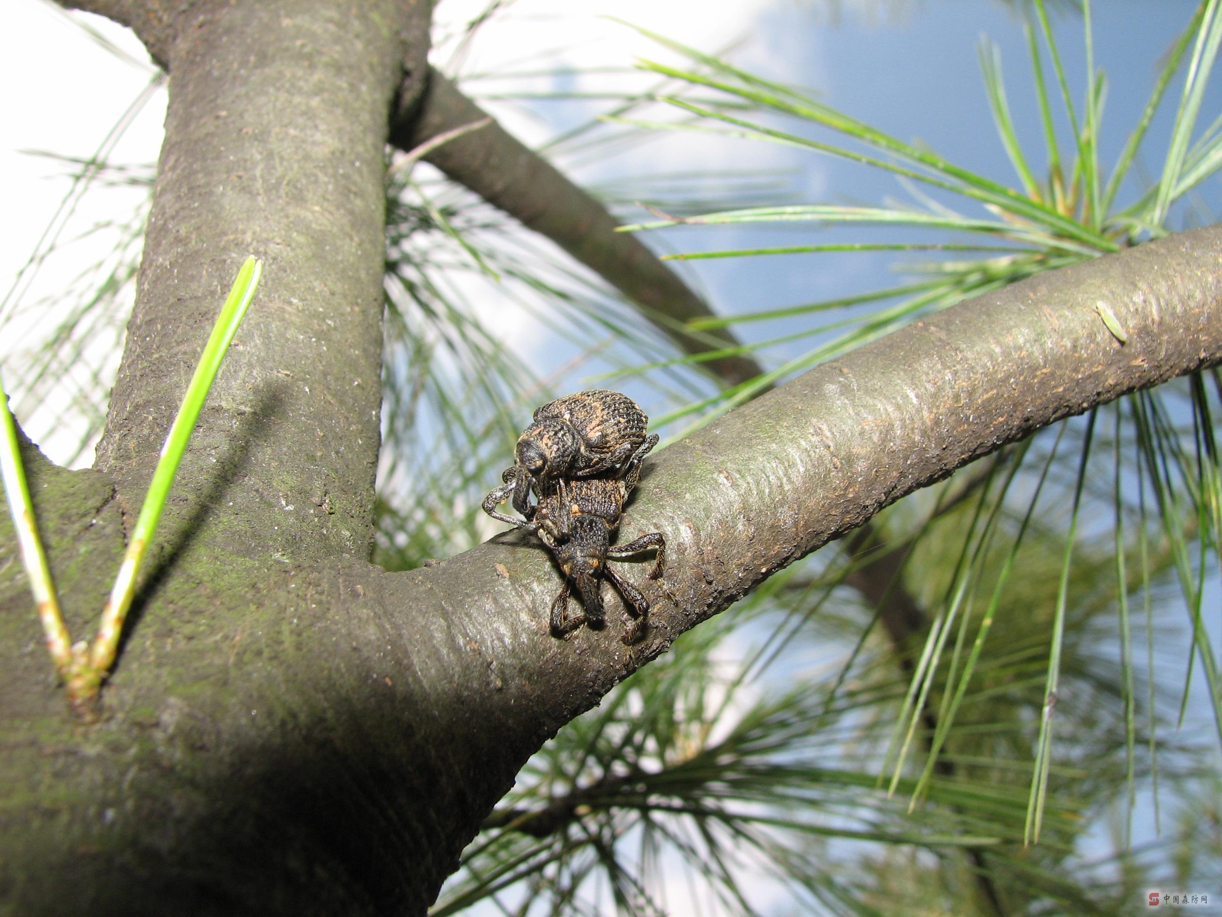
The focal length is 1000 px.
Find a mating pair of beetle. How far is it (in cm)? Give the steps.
Location: (582, 496)
Edge pixels: (574, 394), (594, 624)
Apparent span = sqrt((594 - 574)^2 + (624 - 394)^2) = 231 px
Real span: about 1.4 cm
Depth = focal length * real span / apparent span = 1000 * 1.4 / 231 = 6.1 cm
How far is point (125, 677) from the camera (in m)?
0.042
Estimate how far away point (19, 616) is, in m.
0.043
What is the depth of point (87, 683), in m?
0.041
